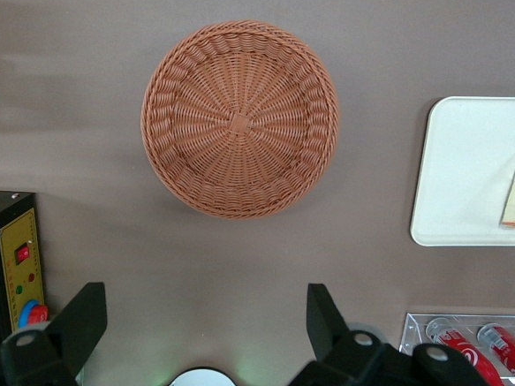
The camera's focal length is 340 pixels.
Question: would 86 centimetres of forward travel leave the gripper short of the basket at x=241, y=119
Answer: no

Question: Quick one: lateral offset from the jaws to the basket at x=241, y=119?
Answer: 2.5 centimetres to the right

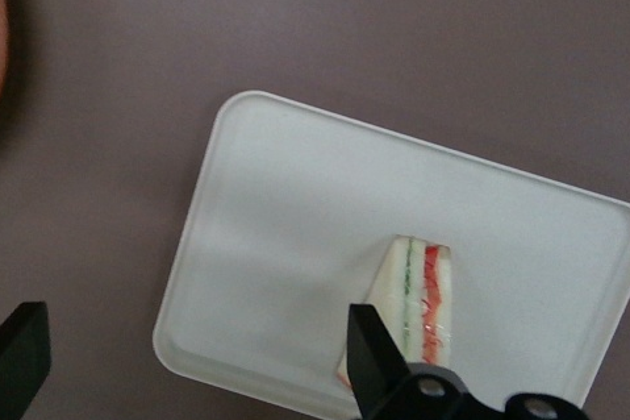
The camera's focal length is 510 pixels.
Question: would 20 centimetres of forward travel leave the gripper short of the tray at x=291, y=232
Answer: yes

Question: Quick one: lateral offset from the jaws to the sandwich?
Answer: 15.4 centimetres to the right

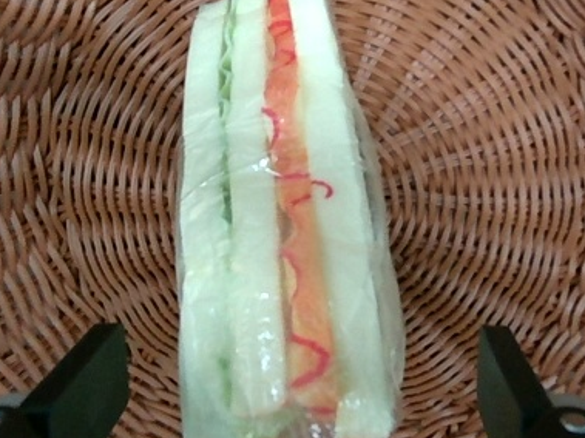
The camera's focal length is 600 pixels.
Question: would 5 centimetres of forward travel leave the gripper short of the basket weave at x=579, y=121
Answer: yes

Question: Quick one: lateral offset from the jaws to the basket weave at x=579, y=121?
Answer: 10.1 centimetres to the right

